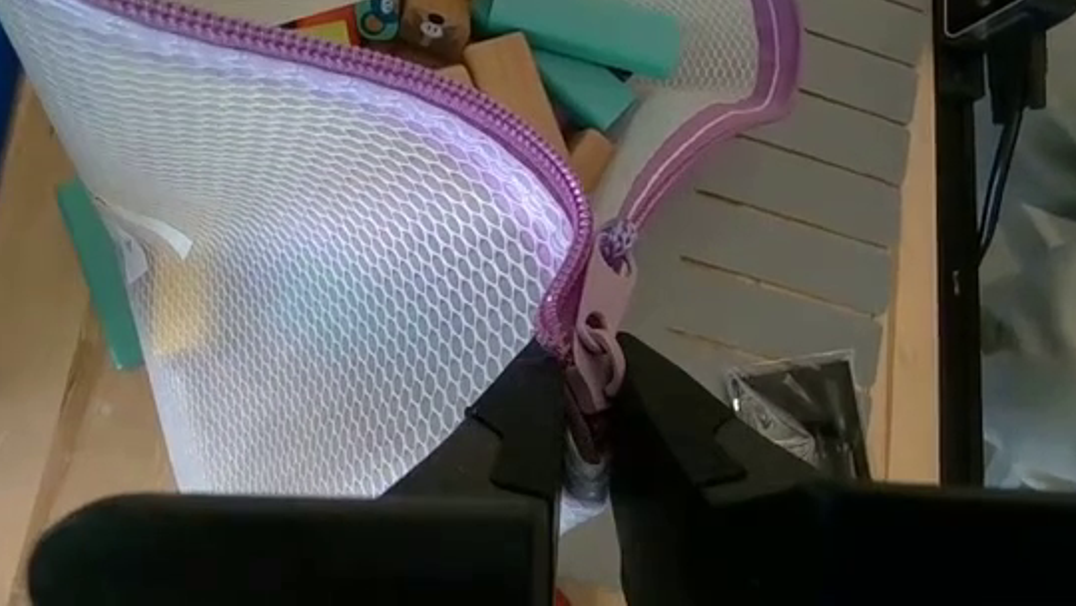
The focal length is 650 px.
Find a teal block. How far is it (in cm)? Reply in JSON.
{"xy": [90, 238], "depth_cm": 24.9}
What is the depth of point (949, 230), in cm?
31.1
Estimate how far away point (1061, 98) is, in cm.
32.5
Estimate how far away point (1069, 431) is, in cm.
30.1
